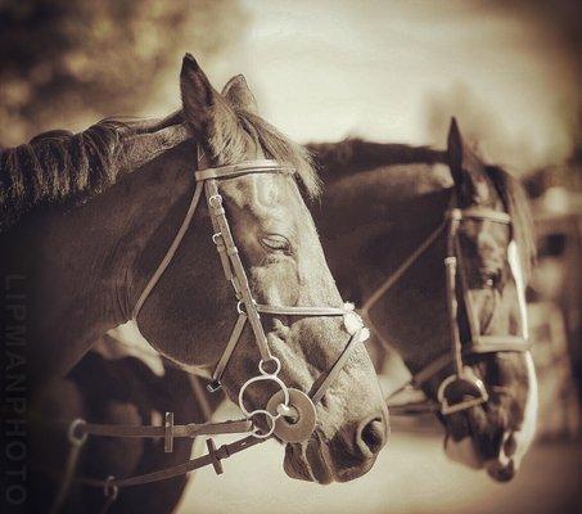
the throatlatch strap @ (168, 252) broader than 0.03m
No.
